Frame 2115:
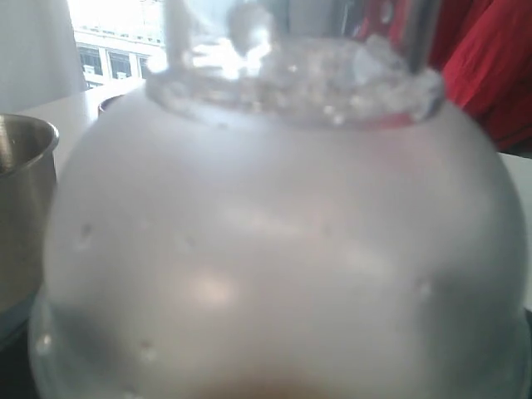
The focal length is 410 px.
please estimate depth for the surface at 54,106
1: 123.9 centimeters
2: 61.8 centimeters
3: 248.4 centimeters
2
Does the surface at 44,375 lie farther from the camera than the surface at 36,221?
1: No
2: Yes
1
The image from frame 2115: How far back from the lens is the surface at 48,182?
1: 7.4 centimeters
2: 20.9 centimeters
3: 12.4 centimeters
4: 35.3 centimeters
2
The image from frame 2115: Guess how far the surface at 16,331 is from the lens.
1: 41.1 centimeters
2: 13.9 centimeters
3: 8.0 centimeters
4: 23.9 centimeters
3
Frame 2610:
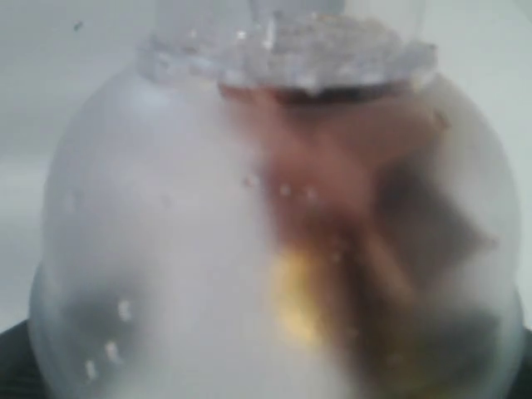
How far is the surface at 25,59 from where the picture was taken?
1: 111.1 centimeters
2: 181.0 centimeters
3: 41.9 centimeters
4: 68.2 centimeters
3
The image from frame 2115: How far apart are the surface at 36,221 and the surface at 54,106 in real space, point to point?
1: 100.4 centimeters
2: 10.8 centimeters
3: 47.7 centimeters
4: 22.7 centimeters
3
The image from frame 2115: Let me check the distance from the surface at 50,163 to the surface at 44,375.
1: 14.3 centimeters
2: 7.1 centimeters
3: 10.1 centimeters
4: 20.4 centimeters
1
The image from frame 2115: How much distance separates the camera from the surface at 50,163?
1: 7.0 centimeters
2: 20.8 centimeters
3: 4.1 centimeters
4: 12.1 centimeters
2
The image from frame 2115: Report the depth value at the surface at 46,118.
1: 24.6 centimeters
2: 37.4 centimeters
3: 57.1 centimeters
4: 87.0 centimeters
3
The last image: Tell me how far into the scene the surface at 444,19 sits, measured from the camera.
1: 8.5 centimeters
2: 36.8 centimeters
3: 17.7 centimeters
2
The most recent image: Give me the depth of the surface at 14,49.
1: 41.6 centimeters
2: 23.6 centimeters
1
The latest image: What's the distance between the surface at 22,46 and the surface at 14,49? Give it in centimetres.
0.9 centimeters.
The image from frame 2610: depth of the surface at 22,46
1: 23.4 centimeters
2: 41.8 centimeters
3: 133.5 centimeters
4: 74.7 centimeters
2
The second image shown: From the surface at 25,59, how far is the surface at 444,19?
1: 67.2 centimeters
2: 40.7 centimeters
2
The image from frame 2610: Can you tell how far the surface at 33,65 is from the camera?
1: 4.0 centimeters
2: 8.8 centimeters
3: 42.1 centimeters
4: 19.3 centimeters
3
